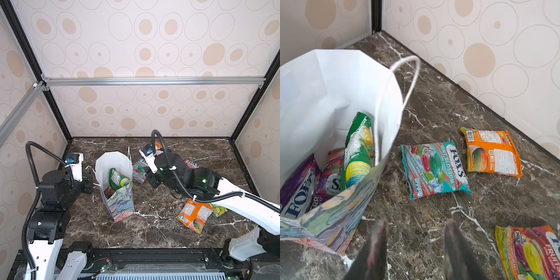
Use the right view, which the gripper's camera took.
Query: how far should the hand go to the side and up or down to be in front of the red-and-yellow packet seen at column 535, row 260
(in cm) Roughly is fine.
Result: Right: 24 centimetres and down: 30 centimetres
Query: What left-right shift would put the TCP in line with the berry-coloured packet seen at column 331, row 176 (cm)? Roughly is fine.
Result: Left: 15 centimetres
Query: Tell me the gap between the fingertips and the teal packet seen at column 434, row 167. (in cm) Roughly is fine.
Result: 36 centimetres
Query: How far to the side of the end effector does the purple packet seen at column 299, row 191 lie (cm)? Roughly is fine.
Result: Left: 20 centimetres
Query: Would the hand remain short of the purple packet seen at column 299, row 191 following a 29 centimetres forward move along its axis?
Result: Nope
